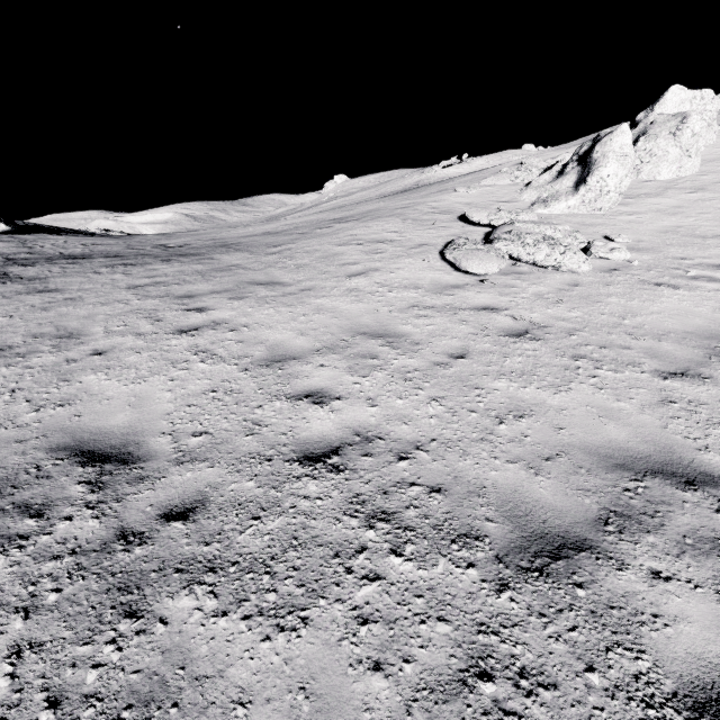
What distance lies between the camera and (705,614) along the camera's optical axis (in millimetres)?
2395

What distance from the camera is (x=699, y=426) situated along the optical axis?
4059mm

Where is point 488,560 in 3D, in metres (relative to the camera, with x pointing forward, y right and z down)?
(2.74, 0.98, 1.53)

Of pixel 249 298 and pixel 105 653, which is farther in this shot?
pixel 249 298

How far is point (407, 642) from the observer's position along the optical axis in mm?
2277

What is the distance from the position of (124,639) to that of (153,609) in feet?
0.68

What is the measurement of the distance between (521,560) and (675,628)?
3.06 ft

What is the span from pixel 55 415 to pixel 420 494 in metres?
4.63

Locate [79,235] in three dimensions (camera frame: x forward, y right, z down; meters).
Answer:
(26.19, -20.42, -9.04)

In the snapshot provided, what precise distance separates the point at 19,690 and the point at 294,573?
1651mm

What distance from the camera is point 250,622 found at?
2.40m

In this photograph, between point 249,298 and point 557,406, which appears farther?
point 249,298

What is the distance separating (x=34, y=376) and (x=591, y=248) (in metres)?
11.7

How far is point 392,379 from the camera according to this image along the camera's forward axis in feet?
16.5

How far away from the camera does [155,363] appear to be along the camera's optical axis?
5.58 meters

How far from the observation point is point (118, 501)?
335cm

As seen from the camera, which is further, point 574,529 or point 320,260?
point 320,260

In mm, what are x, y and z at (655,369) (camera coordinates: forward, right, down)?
(5090, 4175, 135)

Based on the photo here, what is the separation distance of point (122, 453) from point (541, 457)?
4480mm

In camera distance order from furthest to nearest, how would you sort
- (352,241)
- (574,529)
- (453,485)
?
(352,241) → (453,485) → (574,529)

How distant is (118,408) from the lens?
4.65m

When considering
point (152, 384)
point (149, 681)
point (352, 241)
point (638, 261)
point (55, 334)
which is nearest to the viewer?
point (149, 681)

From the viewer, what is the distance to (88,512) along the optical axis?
10.6ft
